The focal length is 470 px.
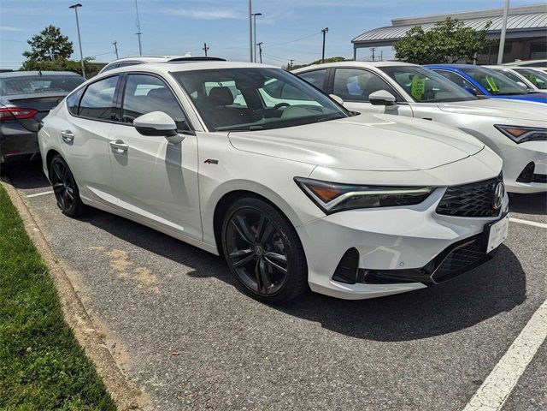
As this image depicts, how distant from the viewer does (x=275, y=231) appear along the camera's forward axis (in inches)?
113

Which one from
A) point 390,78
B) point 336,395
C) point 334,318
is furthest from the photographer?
point 390,78

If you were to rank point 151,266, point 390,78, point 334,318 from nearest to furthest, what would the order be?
1. point 334,318
2. point 151,266
3. point 390,78

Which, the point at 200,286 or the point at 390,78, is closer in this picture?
the point at 200,286

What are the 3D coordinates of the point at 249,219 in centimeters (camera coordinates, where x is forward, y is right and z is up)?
(305, -16, -9)

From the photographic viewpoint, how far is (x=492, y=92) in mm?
7457

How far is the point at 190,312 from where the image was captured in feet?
10.1

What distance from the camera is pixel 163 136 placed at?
3416 millimetres

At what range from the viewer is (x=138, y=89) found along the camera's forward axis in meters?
3.96

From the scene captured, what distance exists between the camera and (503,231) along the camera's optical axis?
2.96m

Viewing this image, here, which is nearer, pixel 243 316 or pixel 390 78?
pixel 243 316

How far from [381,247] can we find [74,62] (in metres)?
61.6

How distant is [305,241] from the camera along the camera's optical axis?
270cm

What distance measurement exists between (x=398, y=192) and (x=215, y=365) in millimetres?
1362

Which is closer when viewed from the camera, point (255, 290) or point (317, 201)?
point (317, 201)

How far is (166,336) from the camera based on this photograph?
282 cm

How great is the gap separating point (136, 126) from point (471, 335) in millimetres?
2510

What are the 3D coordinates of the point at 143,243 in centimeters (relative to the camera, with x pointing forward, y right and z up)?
(434, -120, -35)

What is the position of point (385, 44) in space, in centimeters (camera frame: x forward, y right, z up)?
(4234, 1012, 1450)

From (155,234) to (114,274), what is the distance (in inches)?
35.7

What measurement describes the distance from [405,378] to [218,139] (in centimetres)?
187

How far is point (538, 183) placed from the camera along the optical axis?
183 inches

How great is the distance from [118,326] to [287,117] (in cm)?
192
